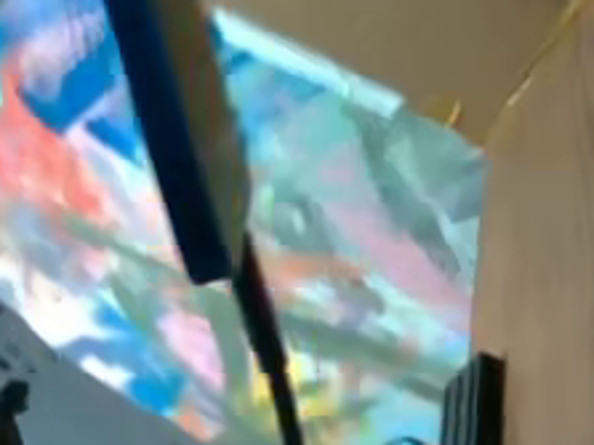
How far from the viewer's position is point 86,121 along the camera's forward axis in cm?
112.4

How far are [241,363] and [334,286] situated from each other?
25.5 centimetres

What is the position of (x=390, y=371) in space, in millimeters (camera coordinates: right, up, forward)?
(147, -225, 1346)

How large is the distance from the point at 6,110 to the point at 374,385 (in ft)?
2.18

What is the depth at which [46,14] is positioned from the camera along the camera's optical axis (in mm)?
1019

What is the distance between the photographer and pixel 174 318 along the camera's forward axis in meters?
1.37

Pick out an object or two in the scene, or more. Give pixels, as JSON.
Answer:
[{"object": "cable", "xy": [275, 393]}]

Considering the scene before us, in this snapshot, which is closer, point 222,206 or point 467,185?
point 222,206

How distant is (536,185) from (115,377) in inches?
37.25

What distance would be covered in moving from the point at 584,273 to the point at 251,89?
21.23 inches

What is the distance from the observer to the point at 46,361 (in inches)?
19.16

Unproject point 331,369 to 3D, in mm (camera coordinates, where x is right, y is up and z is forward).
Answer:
(59, -223, 1373)

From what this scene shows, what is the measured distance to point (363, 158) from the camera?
3.543 feet

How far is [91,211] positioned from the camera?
4.070 ft

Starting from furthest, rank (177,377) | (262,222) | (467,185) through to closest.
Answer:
(177,377) → (262,222) → (467,185)

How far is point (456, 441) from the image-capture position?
65.4 cm

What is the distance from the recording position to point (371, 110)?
102.9 centimetres

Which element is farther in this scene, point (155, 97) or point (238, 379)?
point (238, 379)
